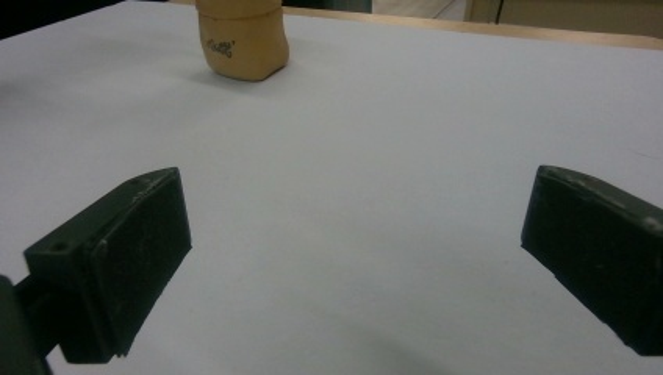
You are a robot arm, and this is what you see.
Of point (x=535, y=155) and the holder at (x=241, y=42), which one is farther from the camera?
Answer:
The holder at (x=241, y=42).
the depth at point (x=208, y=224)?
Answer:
About 19.4 centimetres.
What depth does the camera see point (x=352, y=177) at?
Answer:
About 21.2 centimetres.
